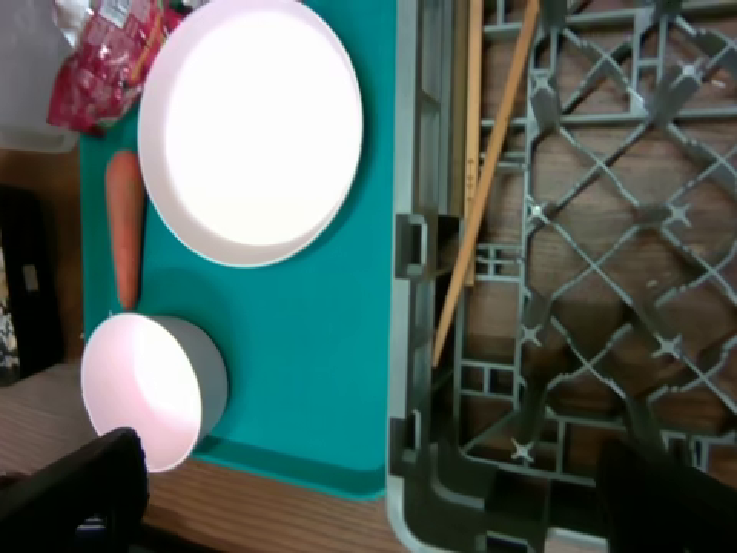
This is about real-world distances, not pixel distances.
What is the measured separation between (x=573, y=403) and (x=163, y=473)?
1.135 ft

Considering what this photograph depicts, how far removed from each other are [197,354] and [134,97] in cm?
21.2

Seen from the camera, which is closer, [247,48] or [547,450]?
[547,450]

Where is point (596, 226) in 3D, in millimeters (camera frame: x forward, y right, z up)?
(282, 130, 28)

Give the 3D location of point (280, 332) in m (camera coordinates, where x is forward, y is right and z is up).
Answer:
(0.374, -0.066, -0.042)

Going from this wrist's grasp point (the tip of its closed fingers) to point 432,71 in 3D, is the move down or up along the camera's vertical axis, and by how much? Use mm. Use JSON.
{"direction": "up", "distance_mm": 132}

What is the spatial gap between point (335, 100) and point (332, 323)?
15.3 centimetres

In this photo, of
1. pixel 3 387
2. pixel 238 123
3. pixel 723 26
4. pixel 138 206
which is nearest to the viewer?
pixel 723 26

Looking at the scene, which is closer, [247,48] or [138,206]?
[247,48]

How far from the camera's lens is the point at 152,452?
388mm

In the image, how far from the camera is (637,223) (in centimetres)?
26.9

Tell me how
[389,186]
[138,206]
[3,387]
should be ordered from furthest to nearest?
[3,387] > [138,206] > [389,186]

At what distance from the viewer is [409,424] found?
24.9 cm

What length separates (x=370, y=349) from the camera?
1.137 feet

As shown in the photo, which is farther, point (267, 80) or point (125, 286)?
point (125, 286)

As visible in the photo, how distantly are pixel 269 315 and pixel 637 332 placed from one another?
24.6 cm

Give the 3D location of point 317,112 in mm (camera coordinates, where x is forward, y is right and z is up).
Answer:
(341, -35, 112)

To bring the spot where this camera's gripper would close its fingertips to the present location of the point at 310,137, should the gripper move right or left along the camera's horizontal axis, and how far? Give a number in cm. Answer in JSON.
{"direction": "left", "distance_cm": 4.0}

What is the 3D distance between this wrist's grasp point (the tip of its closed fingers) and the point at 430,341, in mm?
170

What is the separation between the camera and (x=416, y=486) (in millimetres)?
255

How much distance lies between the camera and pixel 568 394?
0.295 m

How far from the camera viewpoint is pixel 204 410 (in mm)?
359

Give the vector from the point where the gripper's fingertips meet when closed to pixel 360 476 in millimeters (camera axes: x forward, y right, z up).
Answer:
(260, -6, -109)

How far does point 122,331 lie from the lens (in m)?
0.386

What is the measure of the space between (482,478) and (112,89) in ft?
1.295

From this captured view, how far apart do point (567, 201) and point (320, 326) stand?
18.4 cm

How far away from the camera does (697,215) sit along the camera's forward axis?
262 millimetres
